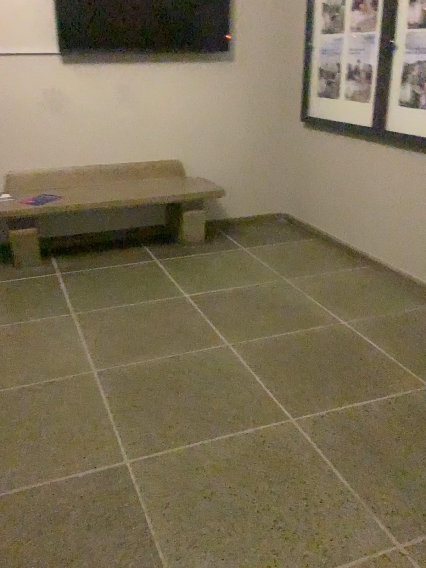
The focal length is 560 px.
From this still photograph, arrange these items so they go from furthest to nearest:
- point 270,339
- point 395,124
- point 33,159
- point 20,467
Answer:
1. point 33,159
2. point 395,124
3. point 270,339
4. point 20,467

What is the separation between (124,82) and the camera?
4.17m

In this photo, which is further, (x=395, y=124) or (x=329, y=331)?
(x=395, y=124)

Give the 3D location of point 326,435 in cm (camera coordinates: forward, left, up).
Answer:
(224, -45, -60)

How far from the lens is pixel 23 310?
3335mm

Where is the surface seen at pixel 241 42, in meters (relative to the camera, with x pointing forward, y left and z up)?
(4.37, -0.22, 1.89)

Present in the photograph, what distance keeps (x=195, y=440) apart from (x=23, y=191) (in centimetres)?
260

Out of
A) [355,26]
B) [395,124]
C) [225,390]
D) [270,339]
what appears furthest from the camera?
[355,26]

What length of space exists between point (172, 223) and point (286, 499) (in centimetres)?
290

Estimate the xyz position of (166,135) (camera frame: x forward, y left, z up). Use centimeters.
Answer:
(443, 37, 118)

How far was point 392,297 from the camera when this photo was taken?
137 inches

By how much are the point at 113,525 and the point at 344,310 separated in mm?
1963

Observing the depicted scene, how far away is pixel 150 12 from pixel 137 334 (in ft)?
7.89

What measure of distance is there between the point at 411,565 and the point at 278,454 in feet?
1.98

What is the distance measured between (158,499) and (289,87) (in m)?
3.65

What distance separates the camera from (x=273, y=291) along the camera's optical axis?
3.59 meters

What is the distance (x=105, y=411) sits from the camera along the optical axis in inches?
94.3

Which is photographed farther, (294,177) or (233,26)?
(294,177)

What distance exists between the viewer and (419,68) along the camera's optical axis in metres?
3.23

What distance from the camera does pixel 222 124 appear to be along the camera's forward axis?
4.57m

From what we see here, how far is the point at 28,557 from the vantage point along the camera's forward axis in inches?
67.1

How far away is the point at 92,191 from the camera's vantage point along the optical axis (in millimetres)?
4074

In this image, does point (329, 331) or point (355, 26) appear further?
point (355, 26)
